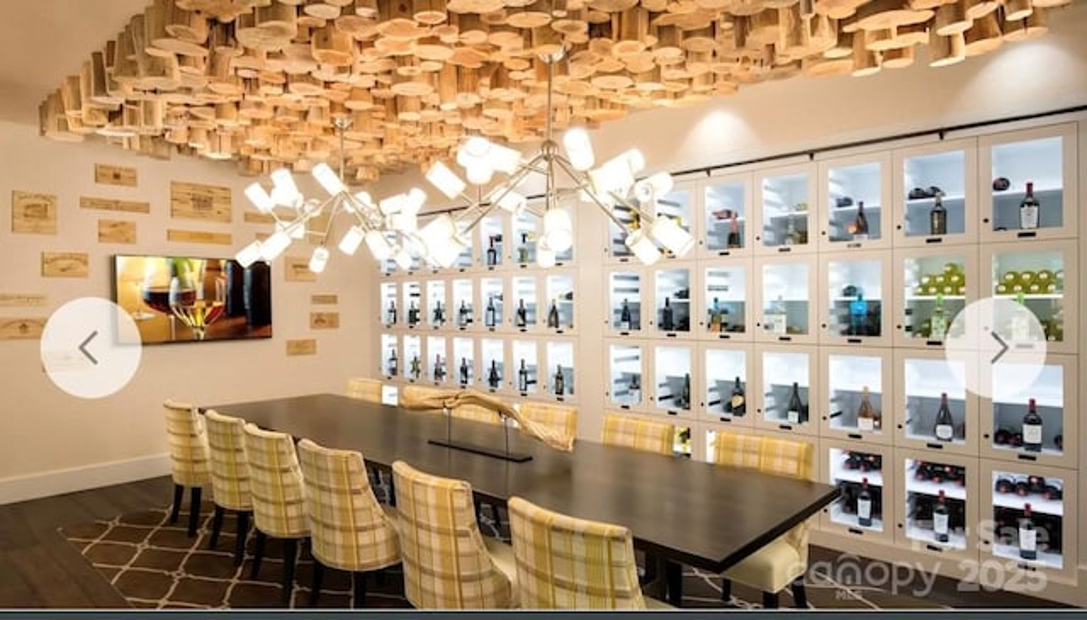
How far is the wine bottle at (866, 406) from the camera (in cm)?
397.2
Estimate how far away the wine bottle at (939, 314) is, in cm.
369.6
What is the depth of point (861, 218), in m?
4.070
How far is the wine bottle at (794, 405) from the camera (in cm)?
429.3
